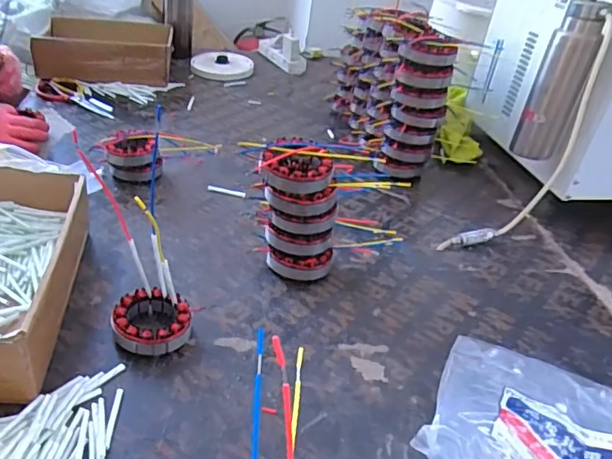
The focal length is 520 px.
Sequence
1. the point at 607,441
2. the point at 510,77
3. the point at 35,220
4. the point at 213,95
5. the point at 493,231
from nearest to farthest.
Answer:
the point at 607,441
the point at 35,220
the point at 493,231
the point at 510,77
the point at 213,95

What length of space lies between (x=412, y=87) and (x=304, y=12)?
0.81 meters

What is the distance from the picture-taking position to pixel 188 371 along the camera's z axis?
52.8 cm

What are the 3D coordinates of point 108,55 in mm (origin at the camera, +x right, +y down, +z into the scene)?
(-430, -374, 1109)

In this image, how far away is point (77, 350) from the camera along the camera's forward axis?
1.704 ft

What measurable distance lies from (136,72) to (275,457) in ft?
3.07

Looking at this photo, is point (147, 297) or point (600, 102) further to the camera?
point (600, 102)

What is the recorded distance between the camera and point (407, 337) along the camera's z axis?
0.63m

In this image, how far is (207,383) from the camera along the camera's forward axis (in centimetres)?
51.9

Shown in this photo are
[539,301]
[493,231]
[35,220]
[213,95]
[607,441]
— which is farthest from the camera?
[213,95]

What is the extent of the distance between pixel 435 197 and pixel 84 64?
782 millimetres

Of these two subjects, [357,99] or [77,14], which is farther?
[77,14]

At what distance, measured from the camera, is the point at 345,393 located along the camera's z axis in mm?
541

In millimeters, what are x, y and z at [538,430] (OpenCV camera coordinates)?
(209, 185, 504)

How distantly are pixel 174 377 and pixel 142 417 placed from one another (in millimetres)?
60

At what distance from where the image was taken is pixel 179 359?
1.775 ft

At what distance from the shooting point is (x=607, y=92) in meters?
0.80

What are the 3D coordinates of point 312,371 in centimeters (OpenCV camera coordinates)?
(0.4, 15.2, 55.4)

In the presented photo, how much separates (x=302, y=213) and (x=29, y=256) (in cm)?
34.3

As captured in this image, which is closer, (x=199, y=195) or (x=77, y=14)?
(x=199, y=195)

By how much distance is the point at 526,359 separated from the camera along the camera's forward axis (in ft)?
2.00

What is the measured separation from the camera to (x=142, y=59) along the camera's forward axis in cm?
111.9

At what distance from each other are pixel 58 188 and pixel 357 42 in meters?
0.65
